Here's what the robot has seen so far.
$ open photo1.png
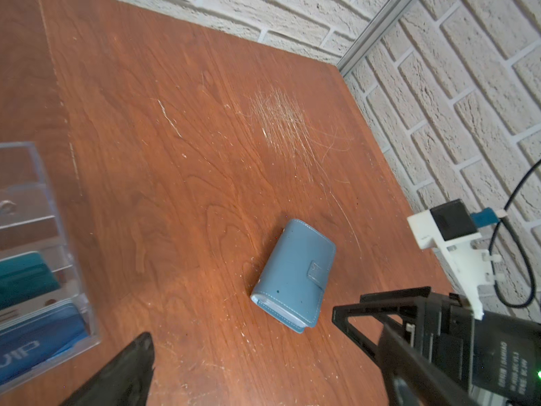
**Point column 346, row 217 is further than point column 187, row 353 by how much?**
around 20.0 cm

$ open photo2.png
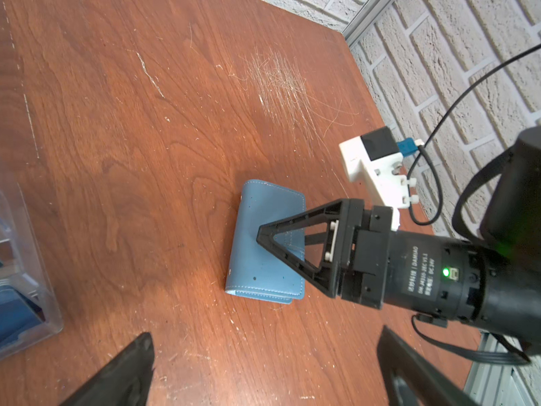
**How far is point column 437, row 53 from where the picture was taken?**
around 48.9 cm

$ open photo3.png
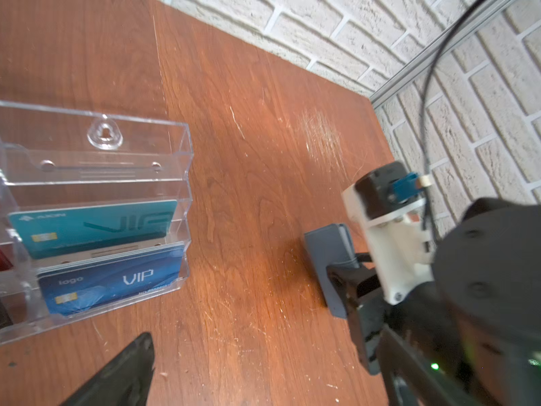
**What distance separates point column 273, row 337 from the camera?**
around 25.3 cm

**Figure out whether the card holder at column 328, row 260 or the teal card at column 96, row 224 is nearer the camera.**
the teal card

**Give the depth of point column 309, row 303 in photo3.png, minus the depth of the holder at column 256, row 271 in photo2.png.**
9.5 cm

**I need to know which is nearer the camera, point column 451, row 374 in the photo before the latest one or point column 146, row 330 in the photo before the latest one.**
point column 146, row 330 in the photo before the latest one

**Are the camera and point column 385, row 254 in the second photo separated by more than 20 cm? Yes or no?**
no

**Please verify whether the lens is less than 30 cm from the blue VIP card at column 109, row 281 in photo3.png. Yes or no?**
yes

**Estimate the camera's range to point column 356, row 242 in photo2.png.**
around 15.8 cm

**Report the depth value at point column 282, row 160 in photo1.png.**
around 36.7 cm

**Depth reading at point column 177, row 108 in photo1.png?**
around 30.0 cm

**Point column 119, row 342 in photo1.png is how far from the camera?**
around 17.8 cm

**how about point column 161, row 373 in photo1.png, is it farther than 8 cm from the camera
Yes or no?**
yes

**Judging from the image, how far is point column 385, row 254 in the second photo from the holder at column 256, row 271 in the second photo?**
around 10.6 cm

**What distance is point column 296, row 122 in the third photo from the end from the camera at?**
around 42.9 cm

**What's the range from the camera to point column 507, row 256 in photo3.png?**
around 9.0 cm

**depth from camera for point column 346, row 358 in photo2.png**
around 26.6 cm

